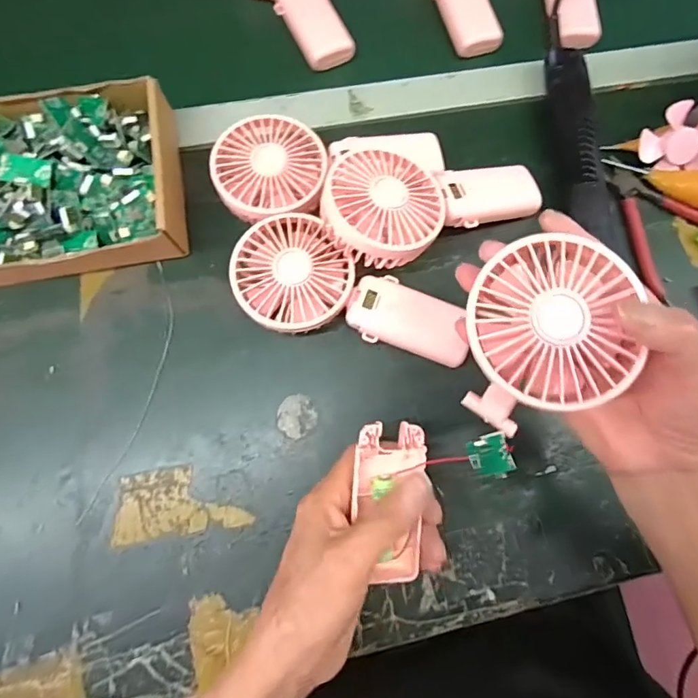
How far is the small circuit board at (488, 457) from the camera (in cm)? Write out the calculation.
Edges: (486, 434), (502, 477)
True size ≈ 2.7 cm
Apparent size = √((502 - 486)² + (477 - 434)²) = 46 px
Focal length ≈ 480 px
Depth = focal length × true size / apparent size = 480 × 2.7 / 46 = 28.2 cm
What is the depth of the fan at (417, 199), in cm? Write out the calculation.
Edges: (335, 240), (525, 167)
True size ≈ 15.9 cm
Apparent size = √((525 - 335)² + (240 - 167)²) = 204 px
Depth = focal length × true size / apparent size = 480 × 15.9 / 204 = 37.4 cm
